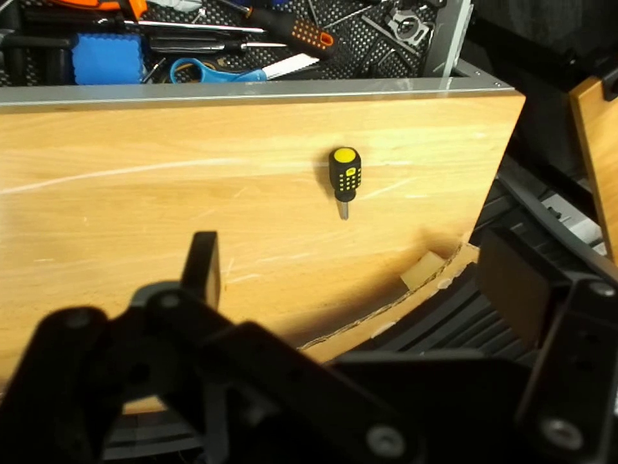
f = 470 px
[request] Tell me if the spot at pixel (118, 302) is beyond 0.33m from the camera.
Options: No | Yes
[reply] Yes
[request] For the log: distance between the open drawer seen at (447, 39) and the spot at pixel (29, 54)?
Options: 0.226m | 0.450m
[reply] 0.450m
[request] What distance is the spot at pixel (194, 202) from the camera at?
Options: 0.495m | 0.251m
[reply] 0.495m
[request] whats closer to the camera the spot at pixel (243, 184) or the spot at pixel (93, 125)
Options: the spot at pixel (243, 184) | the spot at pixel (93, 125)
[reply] the spot at pixel (93, 125)
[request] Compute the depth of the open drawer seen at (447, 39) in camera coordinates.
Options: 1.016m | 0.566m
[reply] 0.566m
